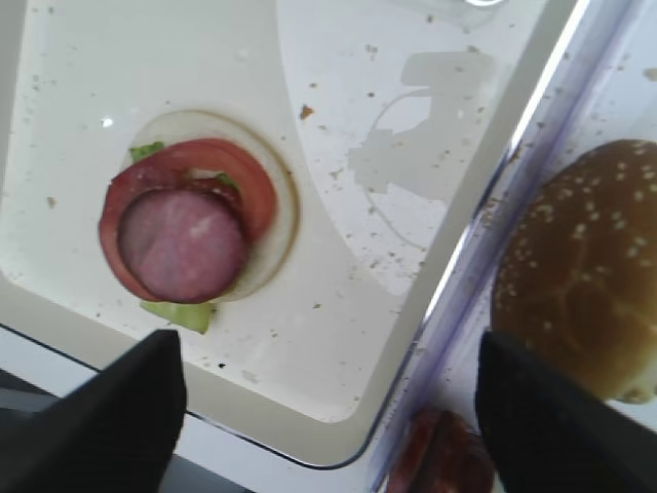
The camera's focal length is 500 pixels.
Laterally, the sesame bun at pixel x=585, y=278 lies away from the gripper tips by 72 millimeters to the right.
The distance from the camera to the sesame bun at pixel x=585, y=278 is 142 millimeters.
In gripper coordinates, the vertical delta from the gripper's pointing axis to the sesame bun at pixel x=585, y=278 is 10 millimeters up.
